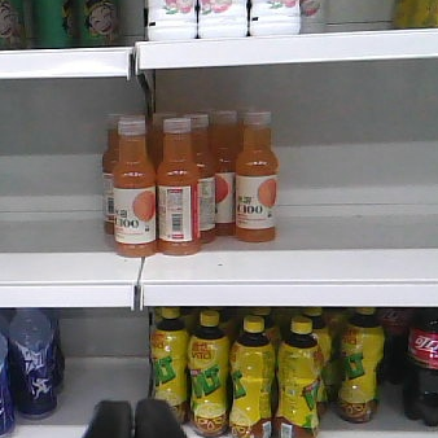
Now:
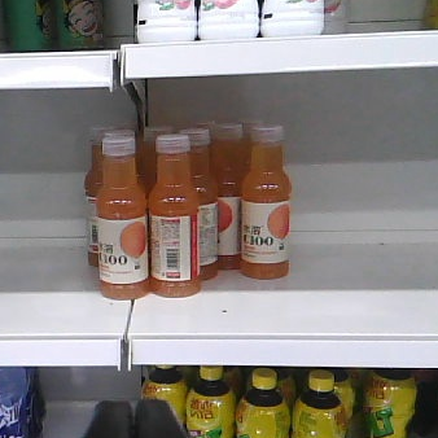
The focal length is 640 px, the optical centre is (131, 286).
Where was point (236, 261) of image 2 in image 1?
[231, 228]
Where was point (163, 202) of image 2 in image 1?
[169, 175]
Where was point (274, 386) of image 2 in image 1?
[261, 330]
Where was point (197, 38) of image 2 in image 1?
[197, 37]
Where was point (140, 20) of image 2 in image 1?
[150, 22]
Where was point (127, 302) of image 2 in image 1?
[138, 259]
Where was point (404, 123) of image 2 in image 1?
[378, 110]
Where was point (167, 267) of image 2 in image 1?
[172, 230]
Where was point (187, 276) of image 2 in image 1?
[189, 237]
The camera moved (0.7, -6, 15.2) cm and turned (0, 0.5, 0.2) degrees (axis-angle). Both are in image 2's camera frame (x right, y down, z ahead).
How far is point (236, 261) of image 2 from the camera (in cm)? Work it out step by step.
In image 1: (231, 228)
Lens distortion: small
Corrected for the turn = (231, 228) rotated by (0, -0.5, -0.2) degrees = (225, 228)
Parallax in y = 228 - 261 = -33 px
Pixels from centre = 228 - 286 = -58 px
Depth = (focal length * move down - pixels from centre * move ahead) / parallax = (640 * (-6) - (-58) * 15.2) / (-33) = (-3840 - (-881.6)) / (-33) = -2958.4 / (-33) = 89.6 cm
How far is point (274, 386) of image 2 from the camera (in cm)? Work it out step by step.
In image 1: (261, 330)
Lens distortion: small
Corrected for the turn = (261, 330) rotated by (0, -0.5, -0.2) degrees = (255, 329)
Parallax in y = 329 - 386 = -57 px
Pixels from centre = 329 - 286 = 43 px
Depth = (focal length * move down - pixels from centre * move ahead) / parallax = (640 * (-6) - 43 * 15.2) / (-57) = (-3840 - 653.6) / (-57) = -4493.6 / (-57) = 78.8 cm
